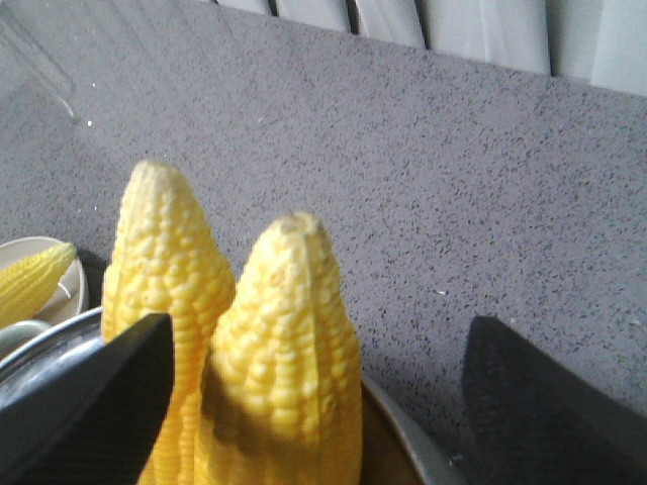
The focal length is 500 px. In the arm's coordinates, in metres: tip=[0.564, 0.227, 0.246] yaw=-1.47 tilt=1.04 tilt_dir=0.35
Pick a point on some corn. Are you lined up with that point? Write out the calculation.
Corn: at (281, 413)
Where the gripper would land if lowered straight down: (324, 351)
Gap right in the image ≈ -0.009 m
Gap up in the image ≈ -0.015 m
Image right, in the arm's axes = (cos(yaw), sin(yaw)) = (cos(-1.47), sin(-1.47)) = (0.101, -0.995)
Image up, in the arm's axes = (-sin(yaw), cos(yaw)) = (0.995, 0.101)
Move = gap right × image right + gap up × image up = -0.009 × (0.101, -0.995) + (-0.015) × (0.995, 0.101) = (-0.016, 0.007) m
Target = tip + move = (0.564, 0.227) + (-0.016, 0.007) = (0.548, 0.234) m
Distance to move = √((-0.016)² + 0.007²) = 0.017 m
Lined up (within 0.02 m)? 0.017 < 0.02, so yes
